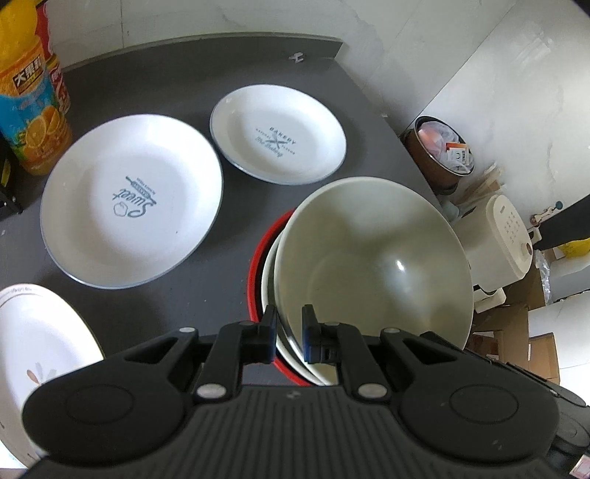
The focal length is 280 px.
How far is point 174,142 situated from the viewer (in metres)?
0.286

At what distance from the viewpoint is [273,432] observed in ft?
0.151

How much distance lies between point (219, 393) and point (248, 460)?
22 mm

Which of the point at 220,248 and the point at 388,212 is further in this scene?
the point at 220,248

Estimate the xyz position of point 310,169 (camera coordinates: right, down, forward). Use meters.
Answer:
(0.024, -0.097, 0.344)

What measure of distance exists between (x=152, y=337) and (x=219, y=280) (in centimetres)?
8.9

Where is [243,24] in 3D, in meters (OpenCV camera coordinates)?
(-0.082, -0.381, 0.357)

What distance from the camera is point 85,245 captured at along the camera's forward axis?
0.746ft

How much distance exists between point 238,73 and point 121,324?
0.413m

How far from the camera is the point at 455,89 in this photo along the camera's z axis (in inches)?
29.19

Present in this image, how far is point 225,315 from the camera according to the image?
10.25 inches

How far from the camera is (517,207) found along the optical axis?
69.6 cm

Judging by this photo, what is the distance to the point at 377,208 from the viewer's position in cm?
20.6

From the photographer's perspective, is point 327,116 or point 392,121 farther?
point 392,121

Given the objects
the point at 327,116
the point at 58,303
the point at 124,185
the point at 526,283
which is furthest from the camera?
the point at 526,283

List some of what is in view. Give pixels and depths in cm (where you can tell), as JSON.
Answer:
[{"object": "large pale bowl", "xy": [369, 258], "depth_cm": 22.9}, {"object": "floral plate", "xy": [37, 339]}, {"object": "white bowl", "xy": [268, 273]}, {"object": "dark counter", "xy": [184, 280], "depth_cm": 26.0}, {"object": "orange juice bottle", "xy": [30, 111]}]

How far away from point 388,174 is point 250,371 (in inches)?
13.32

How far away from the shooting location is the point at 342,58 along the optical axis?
52.6 centimetres
